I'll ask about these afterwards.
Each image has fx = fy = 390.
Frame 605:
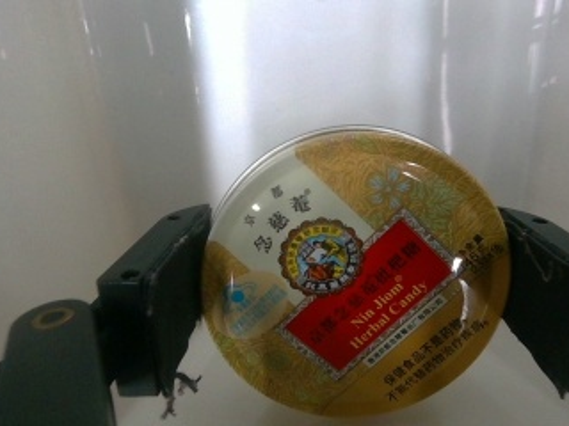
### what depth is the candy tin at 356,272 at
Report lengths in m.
Roughly 0.080 meters.

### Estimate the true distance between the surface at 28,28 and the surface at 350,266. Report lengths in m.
Roughly 0.128 meters in a straight line.

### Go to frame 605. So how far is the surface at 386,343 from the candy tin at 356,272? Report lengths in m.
Somewhere around 0.018 meters.

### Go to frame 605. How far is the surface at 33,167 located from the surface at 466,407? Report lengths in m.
About 0.216 meters apart.

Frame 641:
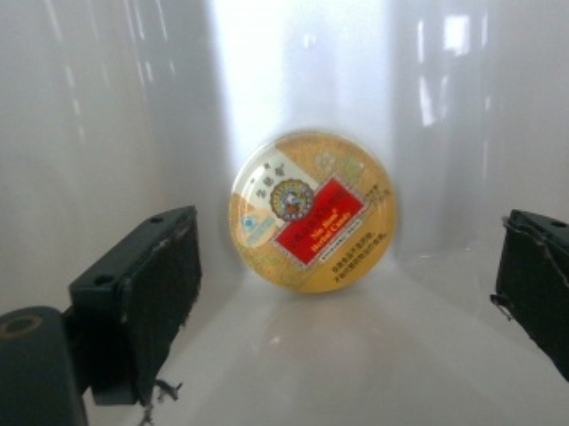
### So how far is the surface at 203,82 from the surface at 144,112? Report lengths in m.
I get 0.030 meters.

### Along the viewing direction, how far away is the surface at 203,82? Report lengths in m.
The surface at 203,82 sits about 0.171 meters away.

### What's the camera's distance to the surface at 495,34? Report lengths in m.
It's 0.160 meters away.

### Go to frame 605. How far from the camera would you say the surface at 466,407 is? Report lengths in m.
Roughly 0.184 meters from the viewpoint.

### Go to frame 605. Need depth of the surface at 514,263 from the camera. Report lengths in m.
0.083 meters from the camera.

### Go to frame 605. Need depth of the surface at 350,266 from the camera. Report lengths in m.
Close to 0.080 meters.

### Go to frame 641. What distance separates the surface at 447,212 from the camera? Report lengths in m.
Roughly 0.184 meters.

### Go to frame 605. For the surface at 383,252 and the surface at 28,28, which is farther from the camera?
The surface at 28,28 is the more distant one.

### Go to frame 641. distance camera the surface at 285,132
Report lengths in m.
Its depth is about 0.176 meters.

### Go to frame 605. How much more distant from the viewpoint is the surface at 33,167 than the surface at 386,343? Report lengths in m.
Something like 0.061 meters.

